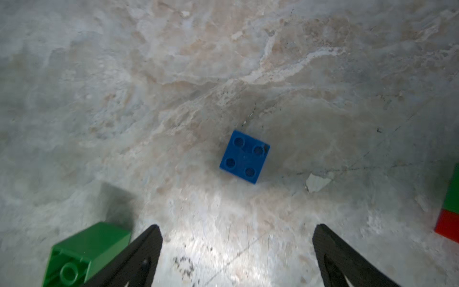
Grasp planning: width of the blue brick at (x=246, y=152)?

32 millimeters

What distance is the blue brick at (x=246, y=152) from the camera at?

130 millimeters

Estimate the real-world distance between the small green lego brick at (x=80, y=255) and the blue brick at (x=246, y=152).

140 millimeters

Need depth of the small green lego brick at (x=80, y=255) from the camera.

117 millimeters

